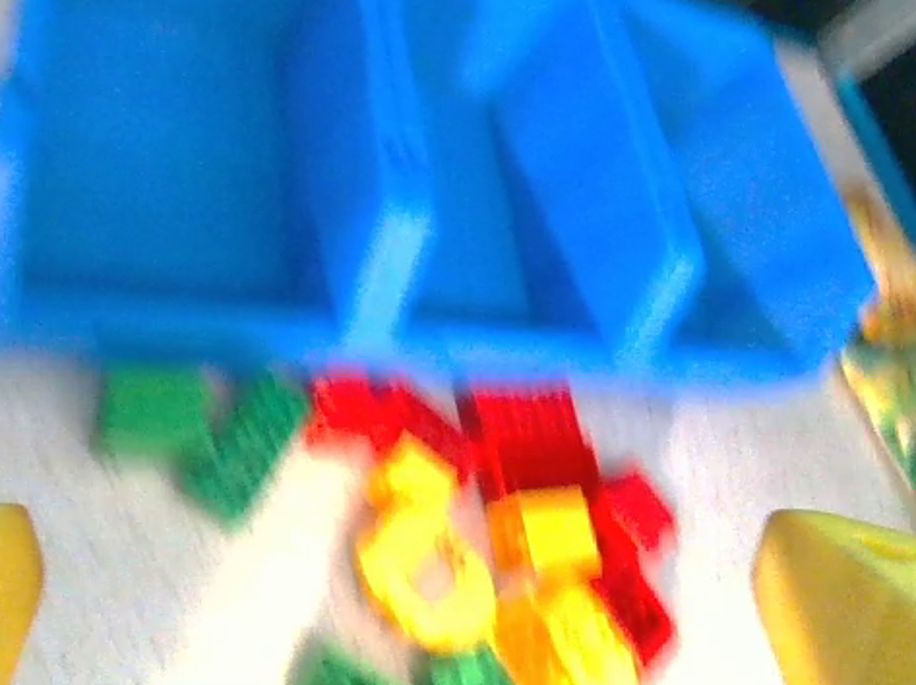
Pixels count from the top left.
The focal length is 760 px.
### If a person described the yellow brick seen at (541, 525) as being to the left of the small green brick seen at (153, 409) here, did they make an error?
Yes

### Sorting by position in the frame with the lowest in the image listed first, which of the yellow brick seen at (541, 525) or the small green brick seen at (153, 409) comes first?
The yellow brick

### Of the two sideways gaps around the small green brick seen at (153, 409), is the gap to the left border the larger one?
No

